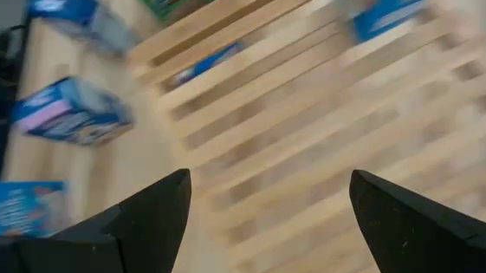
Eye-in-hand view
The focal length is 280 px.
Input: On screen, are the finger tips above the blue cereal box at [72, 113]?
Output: no
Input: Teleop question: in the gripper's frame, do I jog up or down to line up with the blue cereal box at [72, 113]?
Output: down
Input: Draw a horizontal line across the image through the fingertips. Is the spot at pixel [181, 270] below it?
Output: yes
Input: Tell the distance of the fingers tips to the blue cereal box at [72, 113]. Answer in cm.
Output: 28.9 cm
